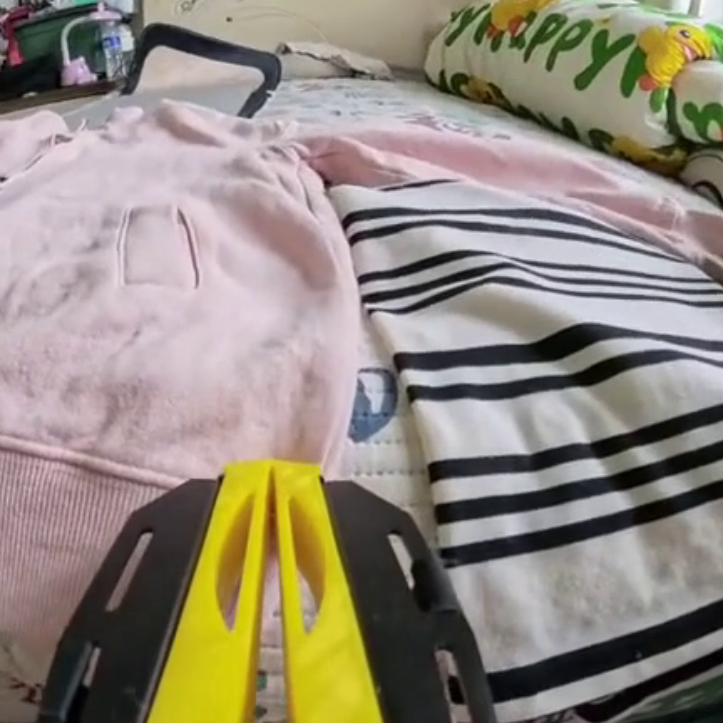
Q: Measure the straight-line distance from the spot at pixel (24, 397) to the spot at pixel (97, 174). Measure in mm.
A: 336 millimetres.
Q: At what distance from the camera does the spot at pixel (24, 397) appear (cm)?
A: 16.2 centimetres.
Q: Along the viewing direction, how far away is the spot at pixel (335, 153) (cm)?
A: 44.2 centimetres.
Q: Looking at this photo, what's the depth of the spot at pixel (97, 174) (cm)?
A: 40.6 centimetres.
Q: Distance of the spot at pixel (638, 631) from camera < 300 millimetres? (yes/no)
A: Yes.
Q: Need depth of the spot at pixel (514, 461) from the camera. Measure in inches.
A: 8.0 inches.
